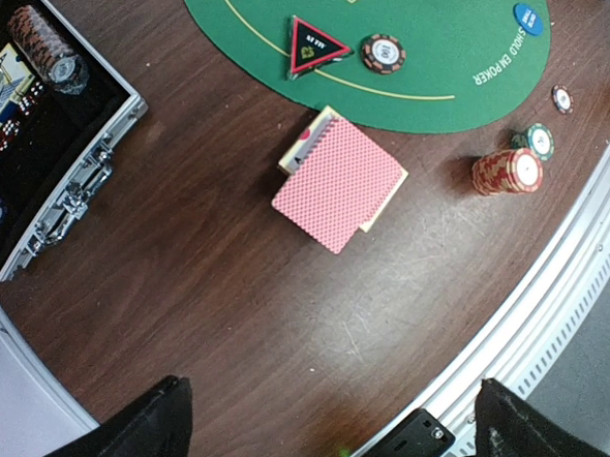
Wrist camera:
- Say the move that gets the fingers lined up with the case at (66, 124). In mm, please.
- Left by 234 mm / up by 67 mm
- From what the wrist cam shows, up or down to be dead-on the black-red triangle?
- Up
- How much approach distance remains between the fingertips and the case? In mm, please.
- ~189 mm
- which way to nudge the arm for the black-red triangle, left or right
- Left
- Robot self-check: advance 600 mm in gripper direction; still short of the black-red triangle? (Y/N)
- N
